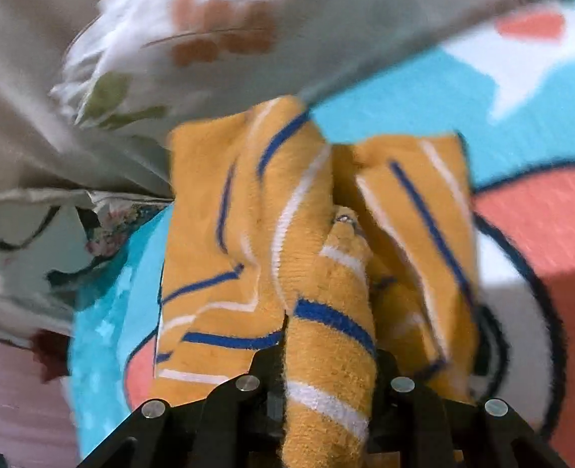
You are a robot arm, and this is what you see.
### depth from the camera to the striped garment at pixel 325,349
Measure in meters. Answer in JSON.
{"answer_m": 0.074}

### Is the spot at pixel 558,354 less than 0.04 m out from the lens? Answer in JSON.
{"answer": false}

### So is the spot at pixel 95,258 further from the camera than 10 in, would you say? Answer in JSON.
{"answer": true}

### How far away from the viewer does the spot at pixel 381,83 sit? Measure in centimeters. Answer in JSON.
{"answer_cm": 20.9}

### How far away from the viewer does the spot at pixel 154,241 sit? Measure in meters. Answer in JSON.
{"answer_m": 0.377}

